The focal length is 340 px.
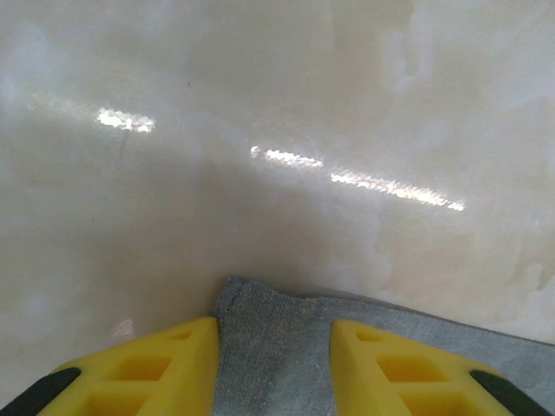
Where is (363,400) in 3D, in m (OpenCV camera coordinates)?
(0.017, 0.036, 0.064)

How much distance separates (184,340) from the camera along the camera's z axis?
76 millimetres

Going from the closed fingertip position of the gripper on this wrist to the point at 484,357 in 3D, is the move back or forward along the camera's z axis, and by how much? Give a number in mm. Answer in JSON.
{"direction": "forward", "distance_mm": 28}

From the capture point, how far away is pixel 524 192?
100 millimetres

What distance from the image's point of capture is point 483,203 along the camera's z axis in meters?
0.10

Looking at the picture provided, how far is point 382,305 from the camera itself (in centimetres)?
10.5

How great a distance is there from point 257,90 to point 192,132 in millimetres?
18

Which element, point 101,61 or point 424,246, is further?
point 424,246

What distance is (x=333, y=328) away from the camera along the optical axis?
0.09 metres

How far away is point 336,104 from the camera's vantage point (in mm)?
82

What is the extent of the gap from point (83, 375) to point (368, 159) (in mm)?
78

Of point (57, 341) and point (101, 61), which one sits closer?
point (101, 61)

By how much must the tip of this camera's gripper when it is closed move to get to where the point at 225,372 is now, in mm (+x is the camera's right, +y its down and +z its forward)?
(-15, 15, 9)

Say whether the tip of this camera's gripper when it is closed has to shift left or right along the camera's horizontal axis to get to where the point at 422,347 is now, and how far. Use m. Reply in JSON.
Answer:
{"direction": "right", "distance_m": 0.032}

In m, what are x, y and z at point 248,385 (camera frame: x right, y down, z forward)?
(-0.007, 0.055, 0.107)

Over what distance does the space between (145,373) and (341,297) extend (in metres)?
0.06

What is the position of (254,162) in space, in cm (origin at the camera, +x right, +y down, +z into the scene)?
(-0.4, -1.2, 8.3)

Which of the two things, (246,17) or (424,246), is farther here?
(424,246)

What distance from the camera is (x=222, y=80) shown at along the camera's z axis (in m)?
0.08

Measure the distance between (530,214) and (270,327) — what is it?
0.09 metres

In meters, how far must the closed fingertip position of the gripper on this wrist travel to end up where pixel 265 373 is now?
0.02

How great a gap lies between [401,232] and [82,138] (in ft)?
0.28

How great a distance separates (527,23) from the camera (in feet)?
0.27

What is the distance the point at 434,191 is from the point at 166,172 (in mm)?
71

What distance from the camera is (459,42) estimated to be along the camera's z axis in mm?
82
